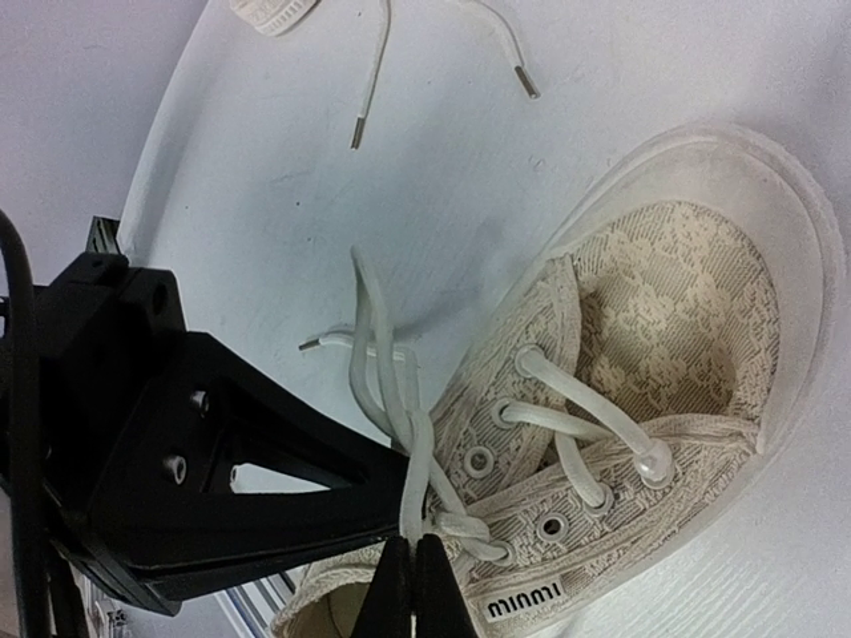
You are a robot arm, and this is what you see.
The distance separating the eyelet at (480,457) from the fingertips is 3.4 cm.
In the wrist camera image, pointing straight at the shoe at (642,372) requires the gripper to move up.
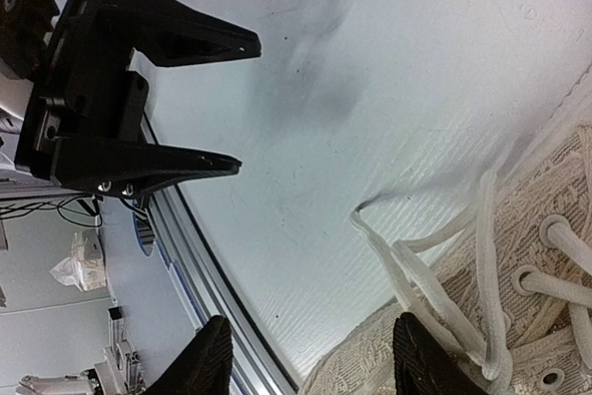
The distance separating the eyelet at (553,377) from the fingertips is 7.3 cm.
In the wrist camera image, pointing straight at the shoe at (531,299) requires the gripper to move up.
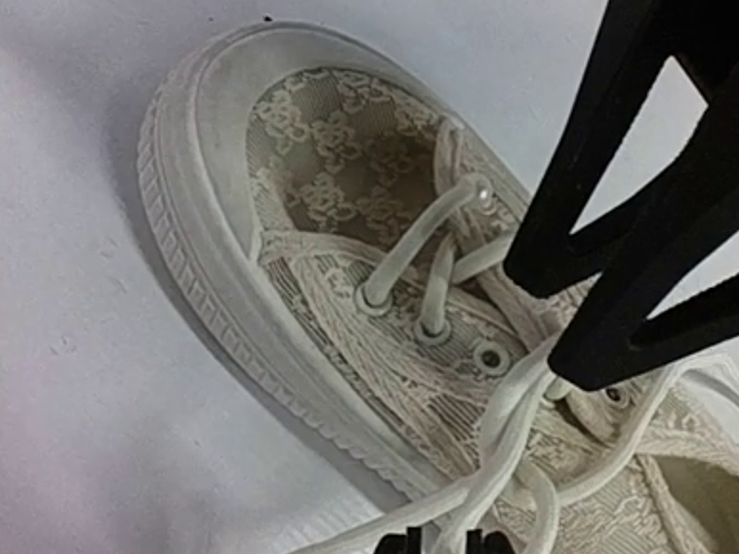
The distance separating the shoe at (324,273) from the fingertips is 7.5 cm.
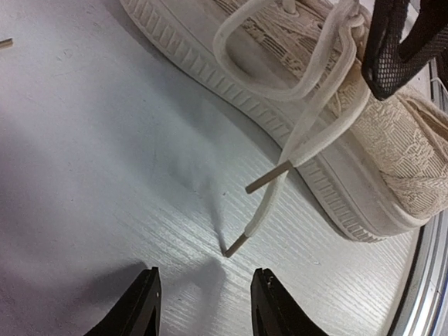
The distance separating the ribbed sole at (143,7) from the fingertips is 12.2 cm.
